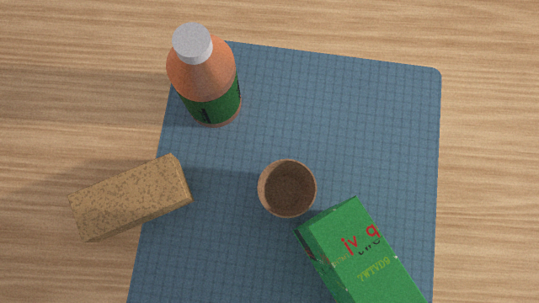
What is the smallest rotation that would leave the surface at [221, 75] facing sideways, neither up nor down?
about 31 deg
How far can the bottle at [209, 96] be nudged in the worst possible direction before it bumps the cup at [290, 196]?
about 7.1 cm
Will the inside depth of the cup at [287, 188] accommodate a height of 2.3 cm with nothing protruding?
yep
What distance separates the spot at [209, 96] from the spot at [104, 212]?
about 15.4 cm
